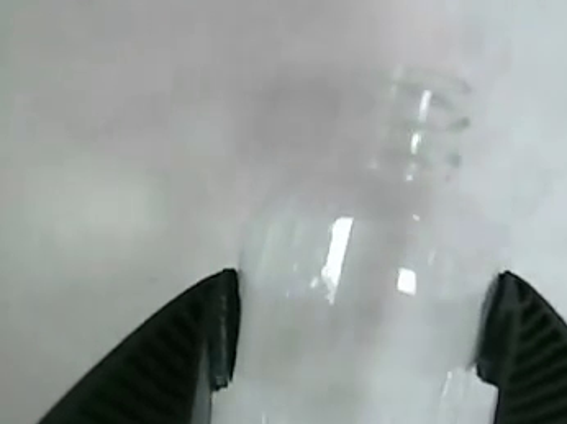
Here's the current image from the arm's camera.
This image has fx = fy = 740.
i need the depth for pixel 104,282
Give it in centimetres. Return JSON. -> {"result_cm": 15.7}
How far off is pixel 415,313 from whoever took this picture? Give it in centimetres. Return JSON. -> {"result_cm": 14.9}
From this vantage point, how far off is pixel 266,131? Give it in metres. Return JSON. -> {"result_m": 0.142}
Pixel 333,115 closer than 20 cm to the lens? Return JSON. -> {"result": true}
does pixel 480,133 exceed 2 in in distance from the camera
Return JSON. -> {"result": true}
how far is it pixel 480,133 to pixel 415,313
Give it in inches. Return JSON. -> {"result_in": 1.5}
